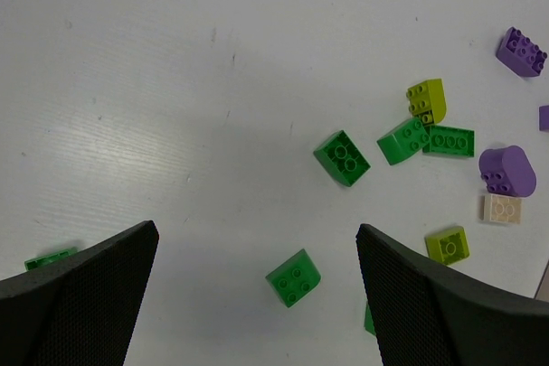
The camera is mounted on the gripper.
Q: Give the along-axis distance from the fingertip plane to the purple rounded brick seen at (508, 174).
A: Roughly 18.3 centimetres.
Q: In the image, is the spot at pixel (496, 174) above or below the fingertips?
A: Above.
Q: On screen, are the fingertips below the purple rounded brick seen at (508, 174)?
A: Yes.
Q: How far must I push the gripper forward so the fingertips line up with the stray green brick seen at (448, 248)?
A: Roughly 11.5 centimetres.
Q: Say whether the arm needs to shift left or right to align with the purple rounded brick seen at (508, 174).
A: Right.
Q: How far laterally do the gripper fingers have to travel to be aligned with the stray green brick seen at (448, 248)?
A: Right 20.1 centimetres.
